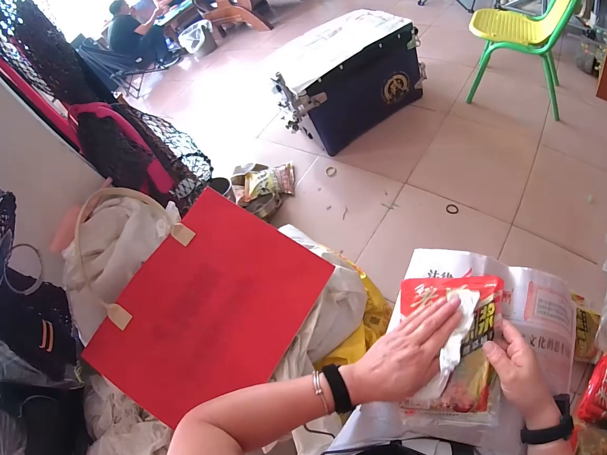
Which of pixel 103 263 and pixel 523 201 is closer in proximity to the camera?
pixel 103 263

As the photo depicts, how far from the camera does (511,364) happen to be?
31.2cm

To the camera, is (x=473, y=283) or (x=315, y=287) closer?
(x=473, y=283)

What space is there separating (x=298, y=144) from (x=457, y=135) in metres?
0.672

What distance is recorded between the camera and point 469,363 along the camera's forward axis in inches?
14.03

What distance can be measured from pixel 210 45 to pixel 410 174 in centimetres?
213.0

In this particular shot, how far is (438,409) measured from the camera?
357 mm

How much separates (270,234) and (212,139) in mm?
1166

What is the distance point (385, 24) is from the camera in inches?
39.23

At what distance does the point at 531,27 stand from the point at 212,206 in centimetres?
129.0

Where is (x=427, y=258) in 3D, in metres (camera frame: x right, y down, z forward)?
(0.187, 0.046, 0.467)

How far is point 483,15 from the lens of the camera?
3.060 feet

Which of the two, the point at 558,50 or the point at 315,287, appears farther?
the point at 558,50

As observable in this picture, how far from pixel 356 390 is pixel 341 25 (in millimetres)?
1248

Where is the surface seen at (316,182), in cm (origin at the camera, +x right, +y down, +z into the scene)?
(4.8, -17.0, 123.8)

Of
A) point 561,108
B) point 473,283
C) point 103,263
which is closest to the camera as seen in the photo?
point 473,283

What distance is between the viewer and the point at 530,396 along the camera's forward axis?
269mm

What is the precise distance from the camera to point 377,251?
100.5 centimetres

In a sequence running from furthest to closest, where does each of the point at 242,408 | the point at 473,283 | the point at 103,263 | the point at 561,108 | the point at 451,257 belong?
the point at 561,108
the point at 103,263
the point at 451,257
the point at 473,283
the point at 242,408

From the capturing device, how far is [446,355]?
348mm

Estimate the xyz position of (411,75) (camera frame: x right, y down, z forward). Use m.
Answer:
(0.410, -0.615, 1.146)

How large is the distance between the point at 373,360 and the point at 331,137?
0.963m

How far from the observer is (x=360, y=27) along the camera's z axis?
1.041 metres
